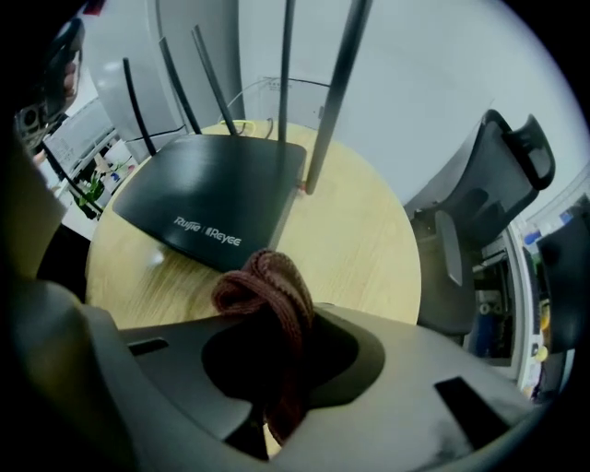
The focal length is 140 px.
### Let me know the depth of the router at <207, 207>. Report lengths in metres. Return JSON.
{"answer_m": 0.113}

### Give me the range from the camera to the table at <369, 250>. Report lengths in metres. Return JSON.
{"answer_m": 0.163}

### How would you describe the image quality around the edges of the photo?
Dark corners with fisheye distortion

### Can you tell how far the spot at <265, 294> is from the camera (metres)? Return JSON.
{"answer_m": 0.080}

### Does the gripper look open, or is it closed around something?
The gripper looks closed around a reddish-brown knitted item.

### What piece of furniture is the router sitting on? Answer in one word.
Table

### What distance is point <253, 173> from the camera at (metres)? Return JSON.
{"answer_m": 0.136}

